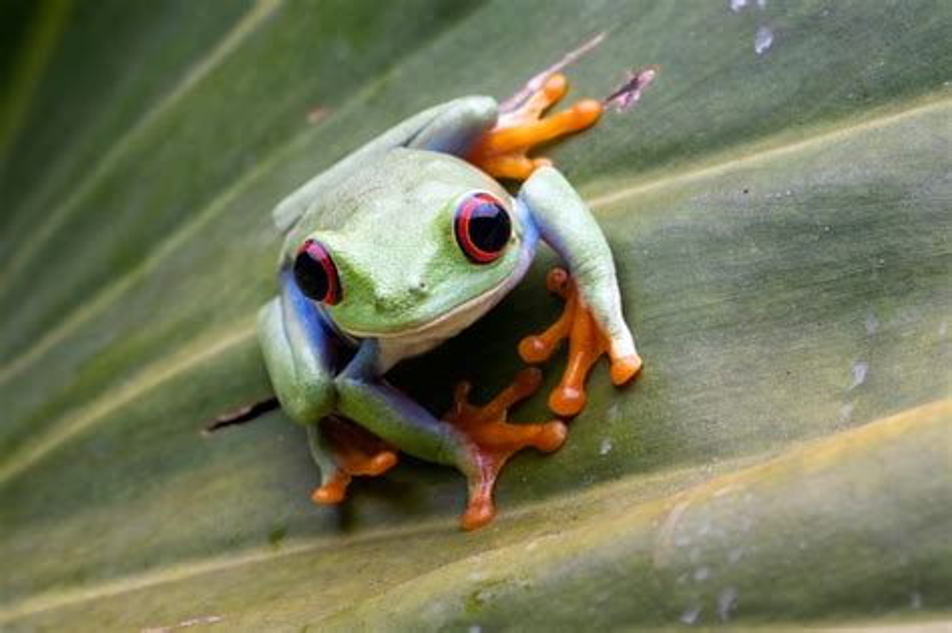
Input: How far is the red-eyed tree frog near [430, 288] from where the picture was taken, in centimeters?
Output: The depth of the red-eyed tree frog near [430, 288] is 14.9 centimeters.
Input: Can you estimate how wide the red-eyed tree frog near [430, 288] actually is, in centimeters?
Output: The real width of the red-eyed tree frog near [430, 288] is roughly 3.4 centimeters.
